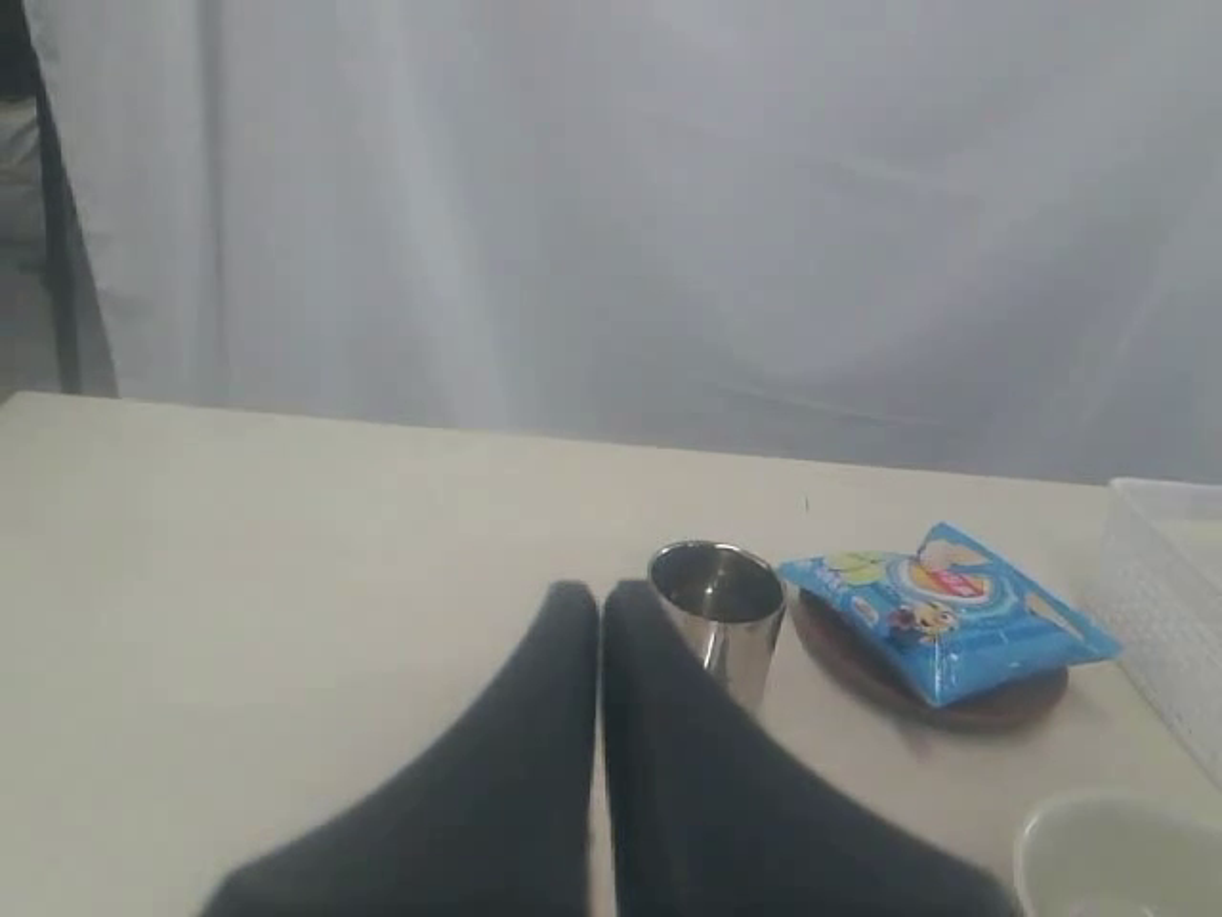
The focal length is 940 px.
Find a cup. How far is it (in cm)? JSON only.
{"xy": [720, 598], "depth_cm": 48.3}
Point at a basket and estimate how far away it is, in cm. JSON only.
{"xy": [1175, 575], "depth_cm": 53.3}
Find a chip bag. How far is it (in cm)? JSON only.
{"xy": [946, 612], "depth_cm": 50.6}
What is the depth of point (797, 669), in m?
0.530
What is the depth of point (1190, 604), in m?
0.518
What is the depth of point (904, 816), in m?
0.444
